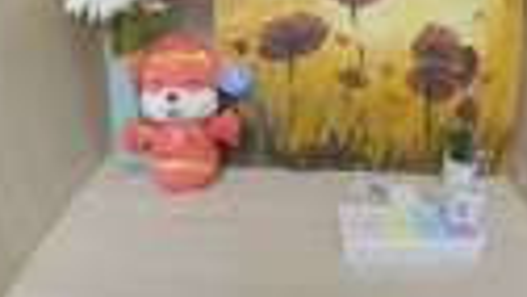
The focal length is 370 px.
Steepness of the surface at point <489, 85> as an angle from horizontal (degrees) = 79
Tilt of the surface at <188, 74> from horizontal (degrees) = 59
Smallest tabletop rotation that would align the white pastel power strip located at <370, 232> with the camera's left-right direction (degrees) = 5
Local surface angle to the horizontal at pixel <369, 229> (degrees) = 1
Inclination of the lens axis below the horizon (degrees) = 28
